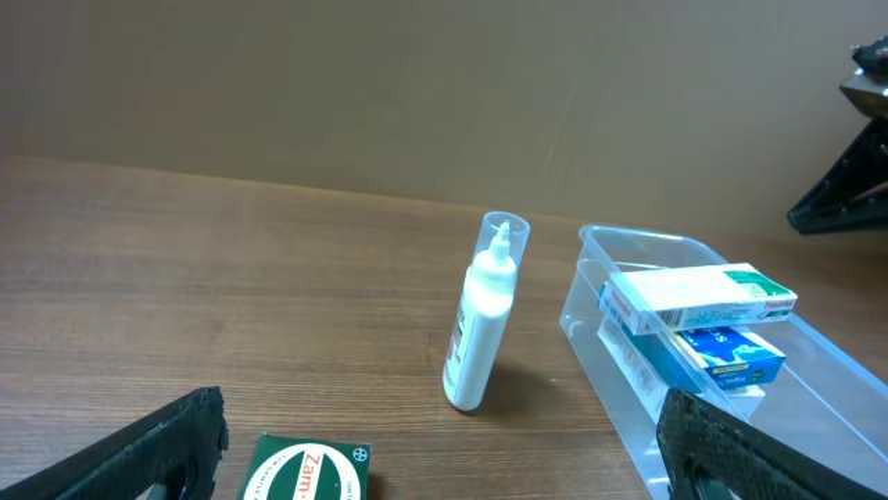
[request] Determine if the green pack sits right or left of the container at (609, 353) in the picture.
[reply] left
[request] To reach the container at (609, 353) in this image, which way should the green pack go vertically?
[reply] up
[request] Would you say the container at (609, 353) is farther from the viewer than the green pack, or closer to the viewer?
[reply] farther
